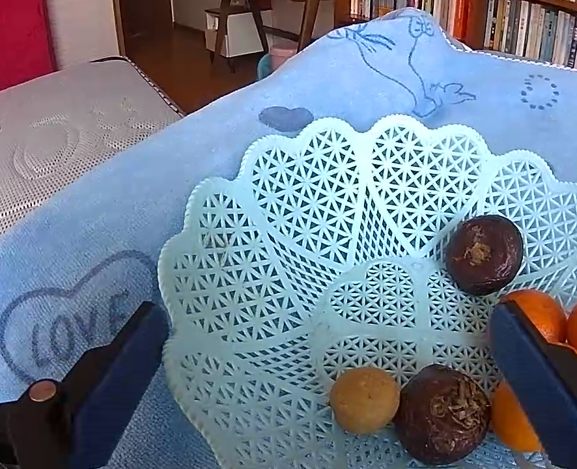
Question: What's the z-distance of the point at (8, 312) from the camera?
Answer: 14.2 cm

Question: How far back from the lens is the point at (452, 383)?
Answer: 13.4 cm

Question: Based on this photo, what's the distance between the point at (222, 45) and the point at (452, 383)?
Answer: 304.9 cm

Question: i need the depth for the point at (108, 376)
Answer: 8.1 cm

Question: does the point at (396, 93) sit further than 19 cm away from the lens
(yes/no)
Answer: yes

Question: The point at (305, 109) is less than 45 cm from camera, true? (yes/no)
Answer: yes

